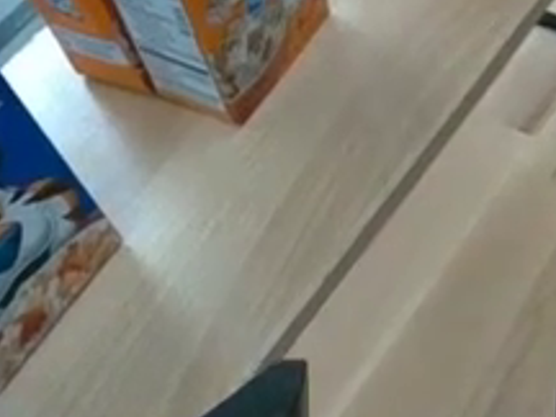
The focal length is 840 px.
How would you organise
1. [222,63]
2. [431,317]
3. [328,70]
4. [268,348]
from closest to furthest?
[268,348]
[222,63]
[328,70]
[431,317]

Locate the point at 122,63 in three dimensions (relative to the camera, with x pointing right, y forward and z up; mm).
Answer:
(-62, 350, 58)

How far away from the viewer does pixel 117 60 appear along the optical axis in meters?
0.35

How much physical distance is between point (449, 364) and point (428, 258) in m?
0.07

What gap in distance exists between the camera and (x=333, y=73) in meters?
0.35

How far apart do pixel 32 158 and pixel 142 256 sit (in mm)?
63

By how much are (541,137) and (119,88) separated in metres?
0.25

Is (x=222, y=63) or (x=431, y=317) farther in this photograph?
(x=431, y=317)

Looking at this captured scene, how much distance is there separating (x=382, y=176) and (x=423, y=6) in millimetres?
90

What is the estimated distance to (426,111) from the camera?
328 mm

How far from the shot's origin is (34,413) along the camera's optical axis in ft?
0.96

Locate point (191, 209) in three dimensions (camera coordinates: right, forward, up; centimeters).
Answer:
(-3.2, 32.7, -0.1)

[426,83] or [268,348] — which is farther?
[426,83]

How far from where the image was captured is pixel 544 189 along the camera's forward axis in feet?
1.53

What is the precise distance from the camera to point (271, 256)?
12.08 inches

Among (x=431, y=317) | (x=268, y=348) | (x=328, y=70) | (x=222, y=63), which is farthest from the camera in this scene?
(x=431, y=317)

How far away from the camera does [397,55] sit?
1.142 ft

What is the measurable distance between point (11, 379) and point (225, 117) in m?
0.13

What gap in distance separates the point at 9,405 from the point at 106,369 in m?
0.04

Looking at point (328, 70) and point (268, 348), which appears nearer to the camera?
point (268, 348)

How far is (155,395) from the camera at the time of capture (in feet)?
0.94

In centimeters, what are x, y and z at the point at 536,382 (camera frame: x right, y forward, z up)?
(13.1, 40.5, -8.8)

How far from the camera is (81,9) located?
1.081 ft
